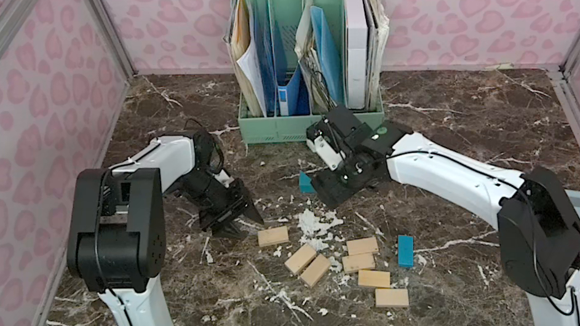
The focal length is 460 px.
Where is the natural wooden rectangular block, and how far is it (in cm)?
(272, 236), 92.8 cm
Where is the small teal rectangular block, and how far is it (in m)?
(406, 243), 0.922 m
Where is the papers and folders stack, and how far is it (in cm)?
(348, 71), 105.4 cm
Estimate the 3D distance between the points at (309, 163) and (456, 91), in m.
0.44
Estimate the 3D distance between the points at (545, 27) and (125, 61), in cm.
109.9
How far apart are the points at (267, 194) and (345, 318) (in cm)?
30.2
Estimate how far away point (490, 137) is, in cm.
109.6
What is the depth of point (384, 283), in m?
0.87
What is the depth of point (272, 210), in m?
0.97
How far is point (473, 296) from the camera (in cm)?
85.9
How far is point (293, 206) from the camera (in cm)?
98.4
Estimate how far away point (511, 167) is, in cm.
103.9
